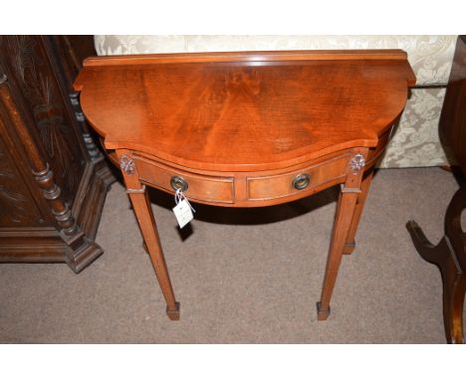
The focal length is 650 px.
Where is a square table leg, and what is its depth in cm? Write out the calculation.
Pixel: (343, 229)
Edges: (319, 318), (362, 149)
Apparent span = √((362 - 319)² + (318 - 149)²) = 174 px
Real span ≈ 50.9 cm
Depth = focal length · real span / apparent span = 650 · 50.9 / 174 = 190.1 cm
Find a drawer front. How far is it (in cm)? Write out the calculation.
Pixel: (296, 180)
Edges: (248, 193), (347, 165)
Apparent span = √((347 - 248)² + (193 - 165)²) = 103 px
Real span ≈ 27.0 cm
Depth = focal length · real span / apparent span = 650 · 27.0 / 103 = 170.4 cm
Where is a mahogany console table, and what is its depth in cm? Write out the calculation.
Pixel: (248, 130)
Edges: (90, 121), (388, 133)
Apparent span = √((388 - 90)² + (133 - 121)²) = 298 px
Real span ≈ 81.4 cm
Depth = focal length · real span / apparent span = 650 · 81.4 / 298 = 177.6 cm
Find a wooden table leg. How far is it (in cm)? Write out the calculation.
Pixel: (149, 233)
Edges: (123, 151), (177, 318)
Apparent span = √((177 - 123)² + (318 - 151)²) = 176 px
Real span ≈ 51.9 cm
Depth = focal length · real span / apparent span = 650 · 51.9 / 176 = 191.7 cm
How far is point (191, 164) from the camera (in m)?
1.655
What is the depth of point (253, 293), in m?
2.338
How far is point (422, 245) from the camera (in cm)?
240.1
